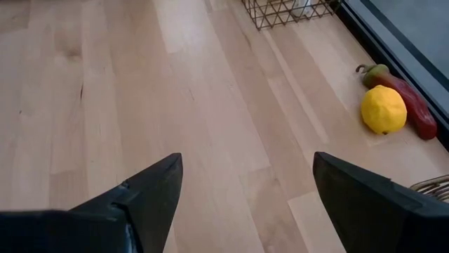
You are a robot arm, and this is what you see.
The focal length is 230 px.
The left/right displacement of the yellow lemon relative to the tool tip is 20 centimetres to the right.
Expressed in the hand's own frame, the displacement to the pepper is 22 centimetres to the right, 1 centimetre up and 25 centimetres forward.
Ignoring sideways offset, the yellow lemon is ahead of the fingertips along the tool axis by 19 centimetres.
